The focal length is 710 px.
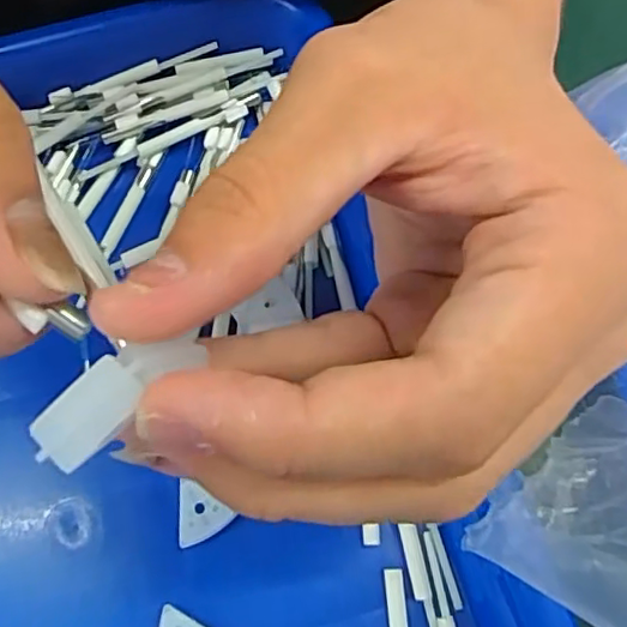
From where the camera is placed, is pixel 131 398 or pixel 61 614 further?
pixel 61 614

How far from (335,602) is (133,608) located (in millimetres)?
58

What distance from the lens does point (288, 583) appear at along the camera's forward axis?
0.212 meters

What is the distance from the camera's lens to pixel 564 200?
12.1 cm

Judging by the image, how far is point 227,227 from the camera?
0.110 metres

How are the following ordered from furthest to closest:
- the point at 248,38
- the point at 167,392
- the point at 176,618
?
1. the point at 248,38
2. the point at 176,618
3. the point at 167,392

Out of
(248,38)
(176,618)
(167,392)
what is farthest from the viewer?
(248,38)

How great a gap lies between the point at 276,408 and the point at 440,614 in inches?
5.31

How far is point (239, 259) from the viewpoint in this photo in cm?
11.0

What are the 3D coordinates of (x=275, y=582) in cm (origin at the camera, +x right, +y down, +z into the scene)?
(-1.2, 7.8, 21.1)

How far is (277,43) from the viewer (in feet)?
0.832

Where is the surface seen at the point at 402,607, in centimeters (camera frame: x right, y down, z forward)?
(2.4, 8.3, 21.0)

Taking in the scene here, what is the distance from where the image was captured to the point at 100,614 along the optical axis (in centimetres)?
20.5

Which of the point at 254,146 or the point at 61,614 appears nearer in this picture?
the point at 254,146

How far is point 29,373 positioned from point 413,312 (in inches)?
5.25

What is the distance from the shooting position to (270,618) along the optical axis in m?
0.209

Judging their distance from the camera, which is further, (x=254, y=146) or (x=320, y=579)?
(x=320, y=579)

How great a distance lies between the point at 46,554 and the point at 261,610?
2.61 inches

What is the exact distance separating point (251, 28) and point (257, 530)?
172mm

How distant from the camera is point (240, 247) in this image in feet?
0.360

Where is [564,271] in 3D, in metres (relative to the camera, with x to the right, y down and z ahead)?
(0.039, -0.007, 0.115)

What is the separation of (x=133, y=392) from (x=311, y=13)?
7.23 inches

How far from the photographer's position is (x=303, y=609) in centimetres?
21.0
